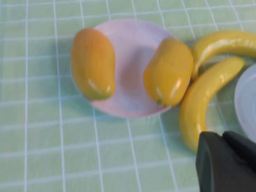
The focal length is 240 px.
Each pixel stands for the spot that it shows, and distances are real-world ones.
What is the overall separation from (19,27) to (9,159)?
0.745ft

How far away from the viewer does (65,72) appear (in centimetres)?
38.9

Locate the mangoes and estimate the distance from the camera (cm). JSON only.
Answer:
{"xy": [92, 61], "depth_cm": 32.8}

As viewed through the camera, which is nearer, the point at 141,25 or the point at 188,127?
the point at 188,127

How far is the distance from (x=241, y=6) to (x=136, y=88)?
282 mm

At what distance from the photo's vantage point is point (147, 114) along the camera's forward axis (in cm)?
35.6

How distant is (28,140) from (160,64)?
0.21 meters

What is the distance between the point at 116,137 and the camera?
34.7 cm

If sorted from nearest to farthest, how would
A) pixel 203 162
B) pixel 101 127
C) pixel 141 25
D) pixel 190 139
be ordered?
pixel 203 162 → pixel 190 139 → pixel 101 127 → pixel 141 25

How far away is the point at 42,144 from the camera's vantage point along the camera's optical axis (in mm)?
336

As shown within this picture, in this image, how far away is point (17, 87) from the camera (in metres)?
0.37

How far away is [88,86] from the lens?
32.4cm

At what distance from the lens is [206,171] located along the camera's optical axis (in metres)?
0.08

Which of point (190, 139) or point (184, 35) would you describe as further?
point (184, 35)

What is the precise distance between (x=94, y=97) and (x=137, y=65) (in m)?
0.11

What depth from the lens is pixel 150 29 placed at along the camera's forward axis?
42.3 centimetres

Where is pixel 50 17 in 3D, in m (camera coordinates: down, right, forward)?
(-0.151, -0.136, 0.436)

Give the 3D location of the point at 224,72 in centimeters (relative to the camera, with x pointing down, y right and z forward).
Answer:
(-4.4, 14.5, 36.2)
